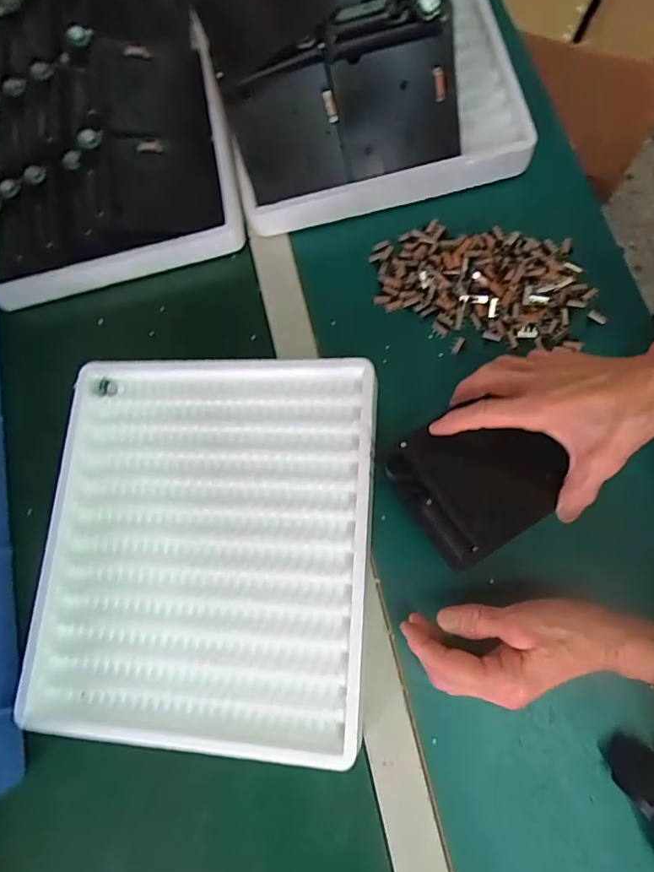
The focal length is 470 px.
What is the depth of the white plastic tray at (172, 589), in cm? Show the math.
Edges: (195, 360), (195, 752)
True size ≈ 33.7 cm
Apparent size = 752 - 360 = 392 px
Distance from the camera = focal length × true size / apparent size = 470 × 33.7 / 392 = 40.4 cm
